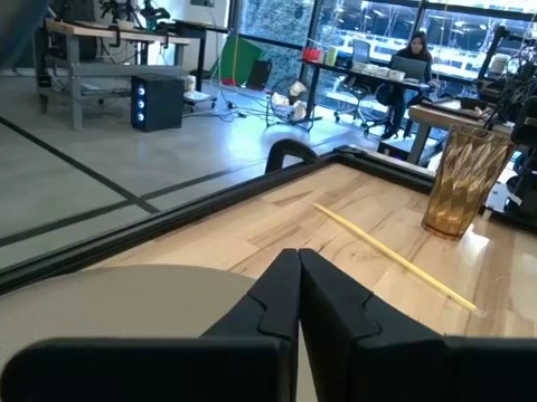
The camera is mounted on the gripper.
Going 22 centimeters along the direction the fingers point: short of the yellow stick at pixel (335, 217) still? (yes/no) Answer: Yes
How far to the side of the end effector does the yellow stick at pixel (335, 217) lie? Roughly is fine. Reply in plain English. Answer: 9 centimeters to the right.
